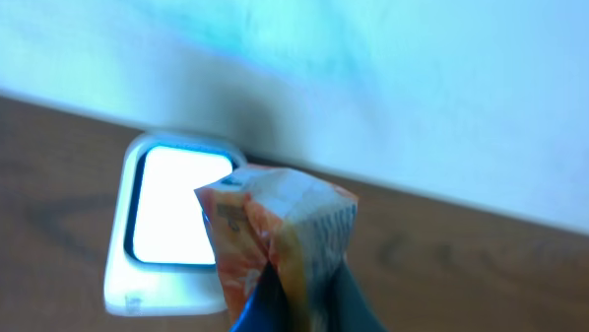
From this vantage point, how far off is the spot at column 285, row 78?
242 millimeters
The spot at column 504, row 230 and the spot at column 98, row 227: distance?
517 millimeters
Relative to the camera, is the spot at column 78, row 192 nearer than the spot at column 504, row 230? (yes/no)
Yes
Which is closest to the camera between the spot at column 274, row 71 and the spot at column 106, row 168?
The spot at column 274, row 71
Depth estimate for the spot at column 222, row 86, please.
252 millimeters
Looking at this photo, what's the depth of the spot at column 98, row 227?
266 millimeters
